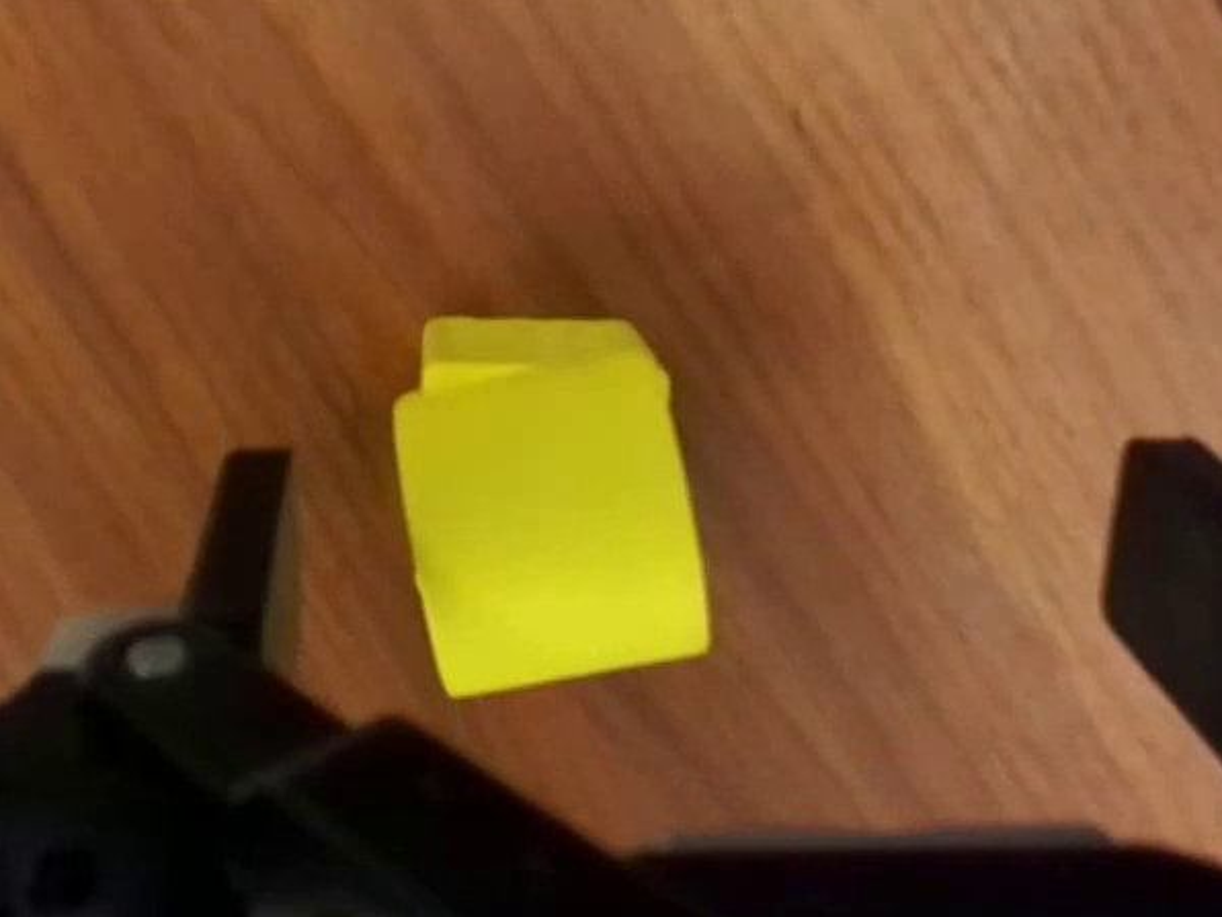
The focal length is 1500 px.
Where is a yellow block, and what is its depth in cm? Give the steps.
Pixel: (534, 427)
Edges: (405, 516), (682, 466)
Apparent size = √((682 − 405)² + (516 − 466)²) = 281 px
Actual size ≈ 2.9 cm
Depth = focal length × actual size ÷ apparent size = 1500 × 2.9 ÷ 281 = 15.5 cm
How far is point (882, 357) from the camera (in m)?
0.20
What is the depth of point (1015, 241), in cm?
20.0
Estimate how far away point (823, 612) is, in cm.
20.9
